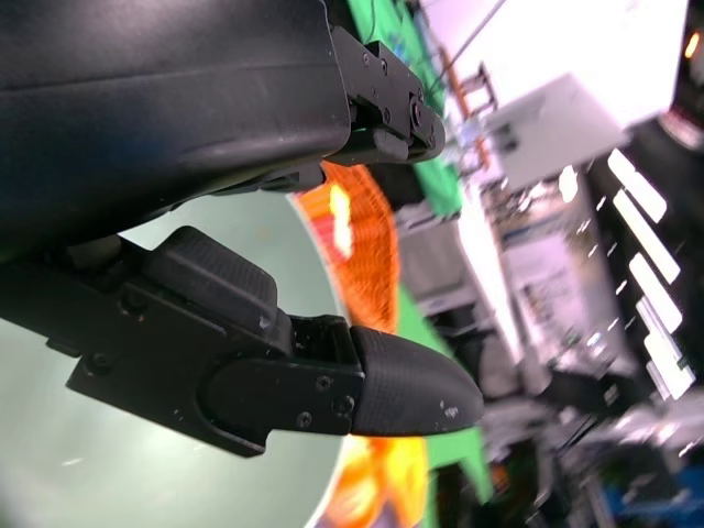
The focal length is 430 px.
the spot at (286, 395) distance from lens (centimeters) ... 8
the spot at (43, 122)-the spot at (551, 218) closer to camera ... spot at (43, 122)
measured depth of the spot at (678, 131) (centimeters) ... 453
the spot at (232, 436) or the spot at (195, 78) farther away ... spot at (232, 436)
lens-to-spot at (391, 477) distance (centimeters) ... 38
the spot at (232, 436) to the spot at (195, 78) dist (centimeters) ... 6
